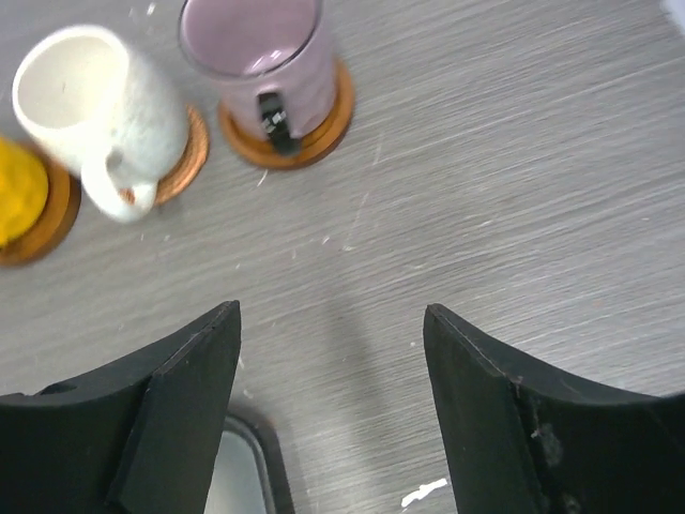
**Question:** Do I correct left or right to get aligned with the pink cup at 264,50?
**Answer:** left

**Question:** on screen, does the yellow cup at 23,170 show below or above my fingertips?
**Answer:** above

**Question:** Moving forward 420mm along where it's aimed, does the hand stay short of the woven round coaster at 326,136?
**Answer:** nope

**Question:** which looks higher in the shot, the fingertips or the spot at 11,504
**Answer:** the fingertips

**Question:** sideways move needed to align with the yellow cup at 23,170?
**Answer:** left: 235mm

